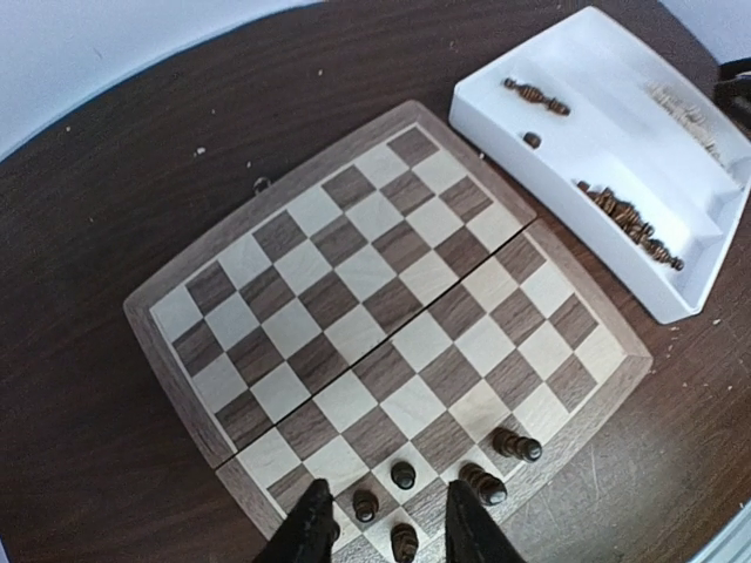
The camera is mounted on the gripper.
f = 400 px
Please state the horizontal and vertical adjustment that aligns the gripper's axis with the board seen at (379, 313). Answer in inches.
0.3 in left, 1.2 in down
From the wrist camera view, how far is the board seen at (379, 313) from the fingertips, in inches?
6.6 in
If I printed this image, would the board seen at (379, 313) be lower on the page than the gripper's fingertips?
no
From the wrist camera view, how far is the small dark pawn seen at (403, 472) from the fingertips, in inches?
5.5 in
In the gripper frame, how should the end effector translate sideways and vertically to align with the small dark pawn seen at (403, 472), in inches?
0.3 in right, 4.0 in down
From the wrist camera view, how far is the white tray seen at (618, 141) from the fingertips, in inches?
14.2 in
